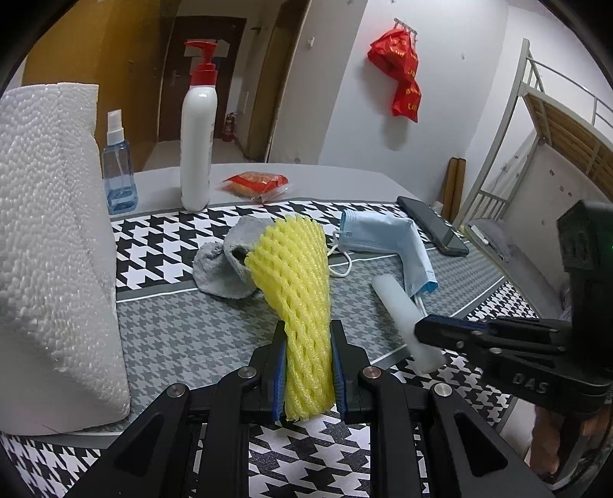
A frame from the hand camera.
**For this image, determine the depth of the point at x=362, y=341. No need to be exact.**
It's roughly 7 inches from the lens.

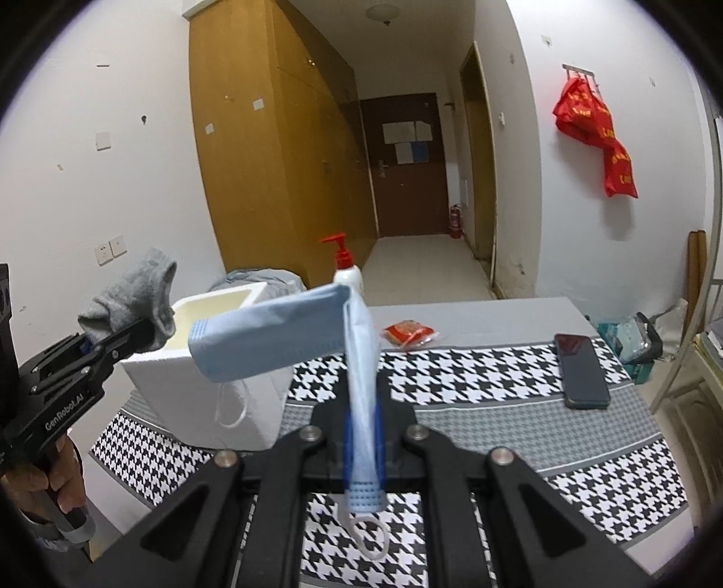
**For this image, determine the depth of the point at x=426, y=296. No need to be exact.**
It's roughly 87 inches from the lens.

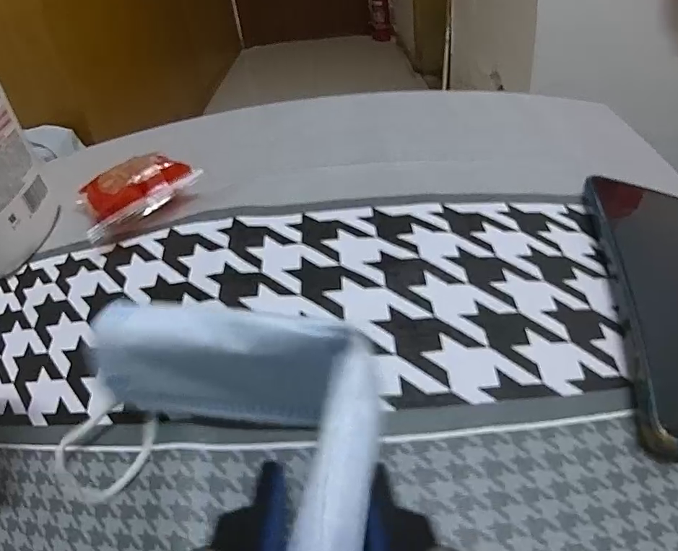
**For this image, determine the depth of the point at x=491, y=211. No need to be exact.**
It's roughly 9 inches from the lens.

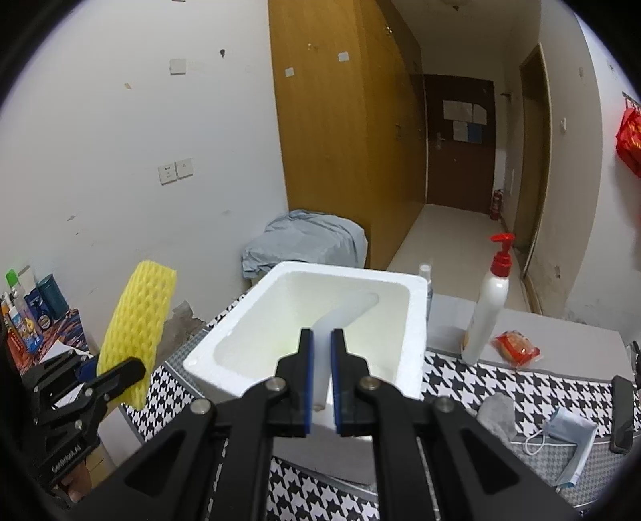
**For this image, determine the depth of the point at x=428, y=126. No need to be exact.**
It's roughly 112 inches from the lens.

